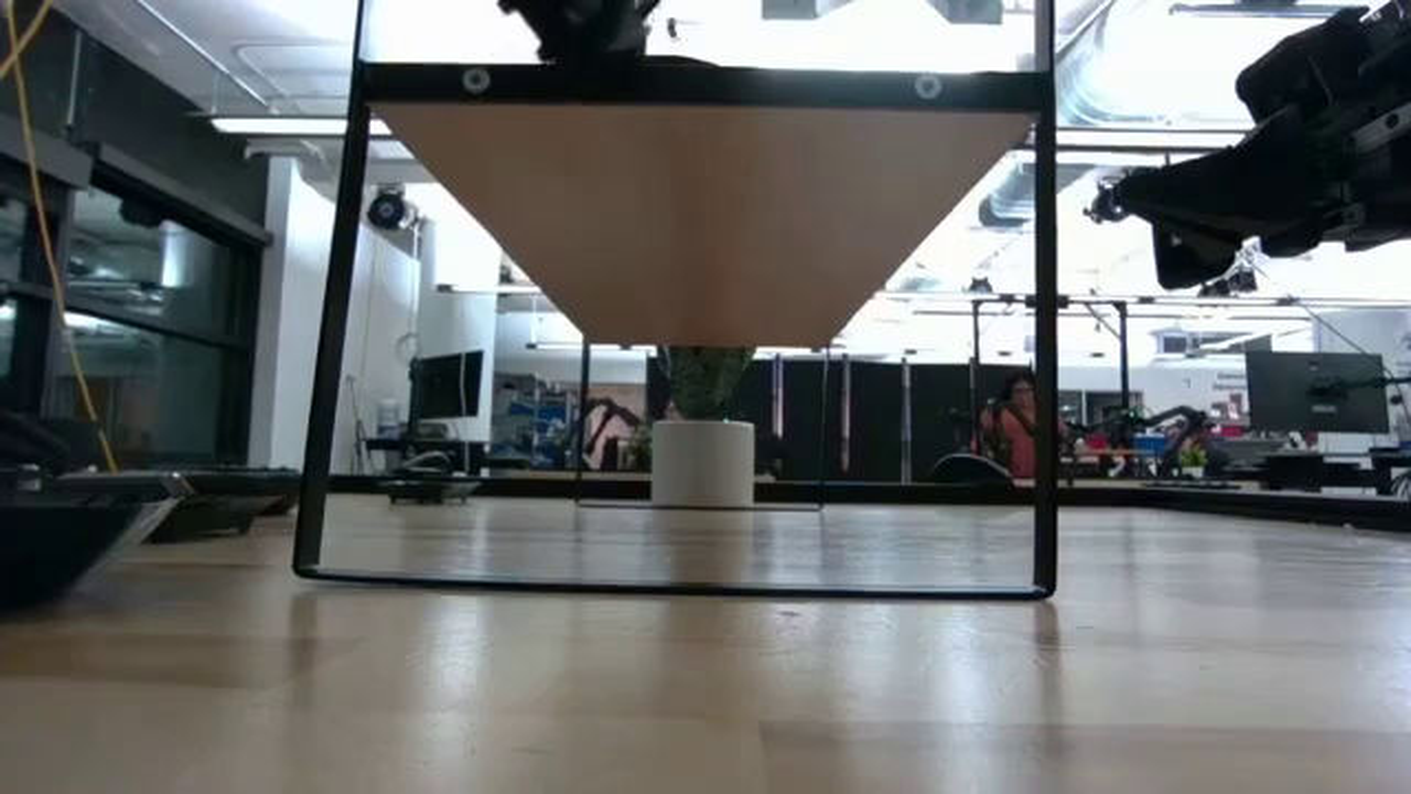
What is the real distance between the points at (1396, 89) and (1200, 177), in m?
0.076
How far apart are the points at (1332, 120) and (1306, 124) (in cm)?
2.4
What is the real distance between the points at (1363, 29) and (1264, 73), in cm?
5.0
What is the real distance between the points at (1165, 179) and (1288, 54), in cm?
9.5
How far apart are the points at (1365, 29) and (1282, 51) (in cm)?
3.7
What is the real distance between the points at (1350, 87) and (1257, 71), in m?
0.047
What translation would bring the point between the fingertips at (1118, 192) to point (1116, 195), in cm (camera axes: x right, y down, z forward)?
-0.1, 0.1, 0.1
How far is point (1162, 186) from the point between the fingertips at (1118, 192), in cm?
2.0
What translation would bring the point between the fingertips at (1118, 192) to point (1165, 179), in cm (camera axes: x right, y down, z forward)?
1.8, -0.4, -1.0
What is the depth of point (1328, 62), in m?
0.362
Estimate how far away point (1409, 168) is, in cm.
29.6
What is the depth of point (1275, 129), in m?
0.354
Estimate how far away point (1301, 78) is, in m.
0.373
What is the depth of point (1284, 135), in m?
0.349
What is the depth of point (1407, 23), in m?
0.344
